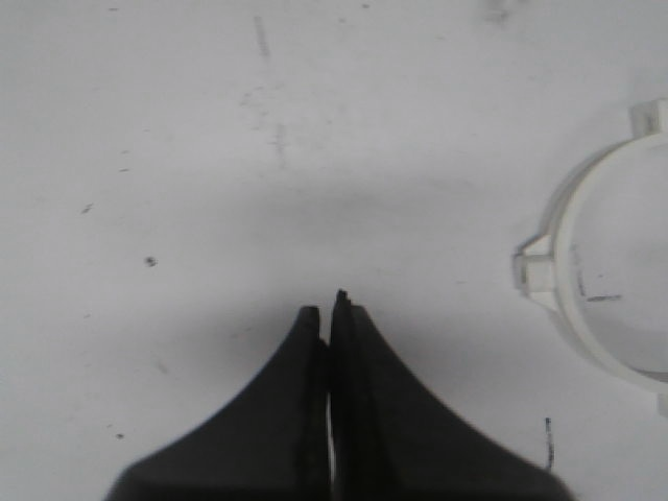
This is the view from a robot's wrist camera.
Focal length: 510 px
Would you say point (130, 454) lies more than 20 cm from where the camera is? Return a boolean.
true
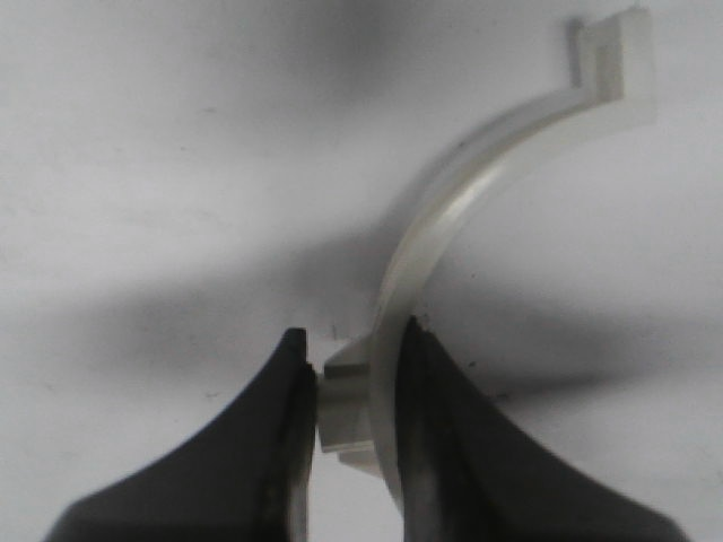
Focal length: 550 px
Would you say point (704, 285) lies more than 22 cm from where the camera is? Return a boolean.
false
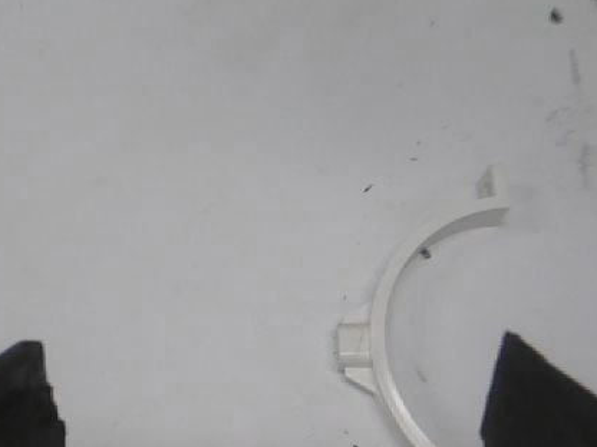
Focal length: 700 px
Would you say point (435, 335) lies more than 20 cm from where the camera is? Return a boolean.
true
